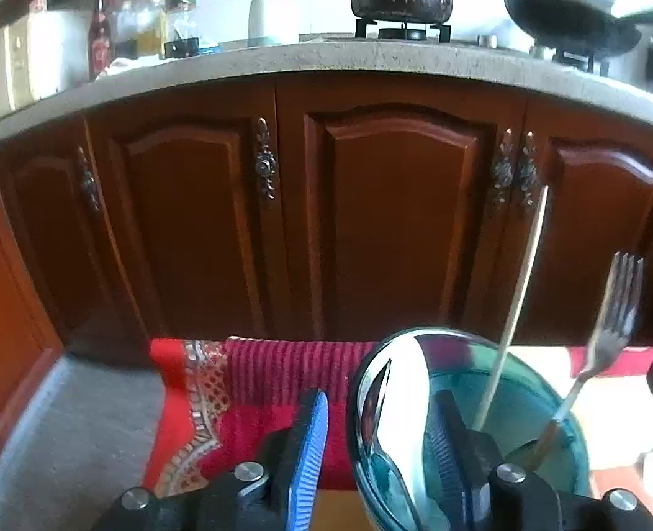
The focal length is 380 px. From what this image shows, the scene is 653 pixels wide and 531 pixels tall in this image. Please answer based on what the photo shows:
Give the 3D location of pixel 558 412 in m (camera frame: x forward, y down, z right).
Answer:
(0.161, 0.074, 0.120)

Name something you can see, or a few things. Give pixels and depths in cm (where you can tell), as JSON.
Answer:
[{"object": "spoon", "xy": [391, 433], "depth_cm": 16.0}, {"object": "chopstick", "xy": [513, 313]}, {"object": "teal cup", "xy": [561, 463], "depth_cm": 14.4}]

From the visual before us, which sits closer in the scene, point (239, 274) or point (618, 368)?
point (618, 368)

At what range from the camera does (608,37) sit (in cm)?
52.3

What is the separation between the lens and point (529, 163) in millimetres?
562

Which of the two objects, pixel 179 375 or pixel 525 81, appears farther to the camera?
pixel 525 81

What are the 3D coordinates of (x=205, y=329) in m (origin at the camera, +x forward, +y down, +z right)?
(0.864, 0.143, -0.289)

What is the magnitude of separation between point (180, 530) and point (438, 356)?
159 mm

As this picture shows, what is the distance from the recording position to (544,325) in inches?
28.72

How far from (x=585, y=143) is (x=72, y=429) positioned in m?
1.380

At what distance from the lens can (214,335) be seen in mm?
871

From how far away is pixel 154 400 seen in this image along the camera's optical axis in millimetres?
936

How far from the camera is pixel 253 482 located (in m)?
0.072

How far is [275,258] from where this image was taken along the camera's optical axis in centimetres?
73.7

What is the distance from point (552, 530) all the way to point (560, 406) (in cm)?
14.4

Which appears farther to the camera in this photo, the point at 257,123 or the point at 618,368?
the point at 257,123

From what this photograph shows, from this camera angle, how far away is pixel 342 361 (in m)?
0.295

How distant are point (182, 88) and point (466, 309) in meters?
0.684
